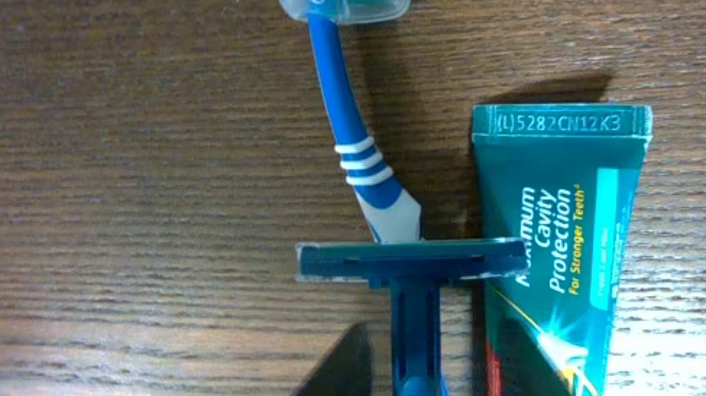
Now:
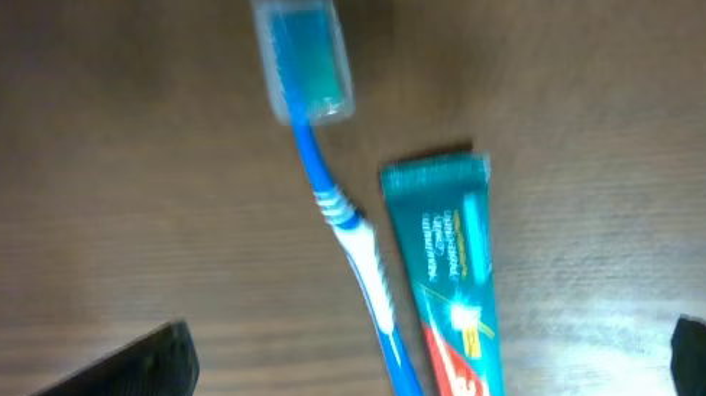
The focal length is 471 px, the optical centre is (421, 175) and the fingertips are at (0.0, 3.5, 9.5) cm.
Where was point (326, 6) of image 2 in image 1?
out of view
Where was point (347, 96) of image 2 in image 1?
out of view
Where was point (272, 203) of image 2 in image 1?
[276, 155]
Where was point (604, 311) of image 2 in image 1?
out of view
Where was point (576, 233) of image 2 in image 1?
out of view
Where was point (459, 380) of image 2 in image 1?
out of view
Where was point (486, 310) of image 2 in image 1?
[594, 356]
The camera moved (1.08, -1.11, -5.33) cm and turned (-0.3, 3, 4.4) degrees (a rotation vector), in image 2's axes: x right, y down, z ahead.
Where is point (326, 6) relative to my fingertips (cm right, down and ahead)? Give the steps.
In image 1: out of view, so can't triangulate
Depth ≈ 13.0 cm
Right of the camera = (x - centre x) * depth / focal length = (326 - 421) * 13.0 / 471 = -2.6 cm
Down from the camera = (y - centre y) * depth / focal length = (6 - 175) * 13.0 / 471 = -4.7 cm
Offset = (right, down, depth) - fingertips = (-2.6, -4.7, 13.0) - (0.0, 3.5, 9.5) = (-2.6, -8.2, 3.5) cm
Between the fingers? no
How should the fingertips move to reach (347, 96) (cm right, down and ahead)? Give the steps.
In image 1: out of view, so can't triangulate
Depth ≈ 13.6 cm
Right of the camera = (x - centre x) * depth / focal length = (347 - 421) * 13.6 / 471 = -2.1 cm
Down from the camera = (y - centre y) * depth / focal length = (96 - 175) * 13.6 / 471 = -2.3 cm
Offset = (right, down, depth) - fingertips = (-2.1, -2.3, 13.6) - (0.0, 3.5, 9.5) = (-2.1, -5.8, 4.1) cm
Between the fingers? no
